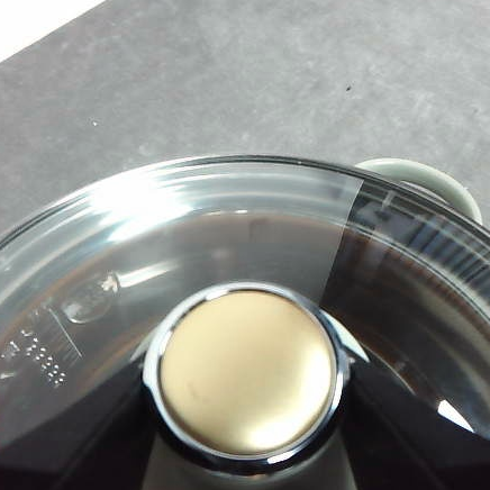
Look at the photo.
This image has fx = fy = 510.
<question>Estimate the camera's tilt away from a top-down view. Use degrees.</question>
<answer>36</answer>
